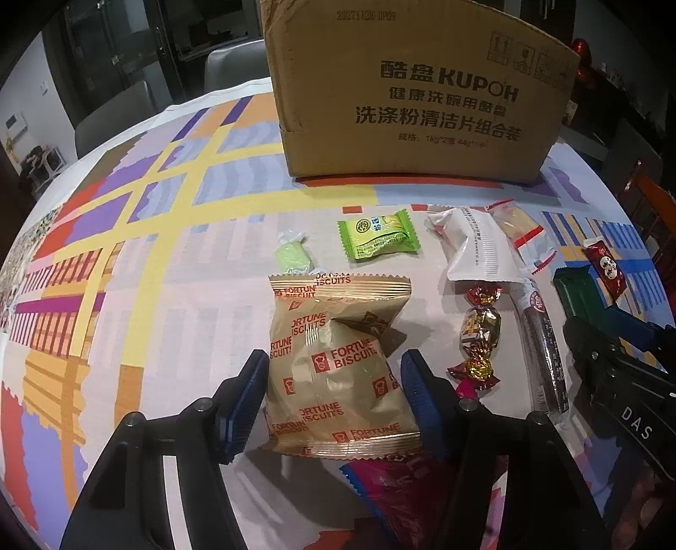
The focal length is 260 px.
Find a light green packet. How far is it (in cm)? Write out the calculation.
Pixel: (378, 237)
Edges: (375, 216), (382, 255)
Size in the image = √((382 − 375)² + (255 − 216)²) = 40 px
True size ≈ 2.4 cm
Depth = focal length × true size / size in the image = 260 × 2.4 / 40 = 15.6 cm
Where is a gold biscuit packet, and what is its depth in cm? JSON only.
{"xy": [338, 364], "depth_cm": 8.9}
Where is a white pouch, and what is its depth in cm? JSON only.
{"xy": [478, 250], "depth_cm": 12.0}
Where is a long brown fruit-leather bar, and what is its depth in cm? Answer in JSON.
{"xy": [545, 351], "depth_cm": 10.2}
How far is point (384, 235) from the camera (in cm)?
14.7
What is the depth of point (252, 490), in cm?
9.2
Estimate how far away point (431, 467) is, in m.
0.074
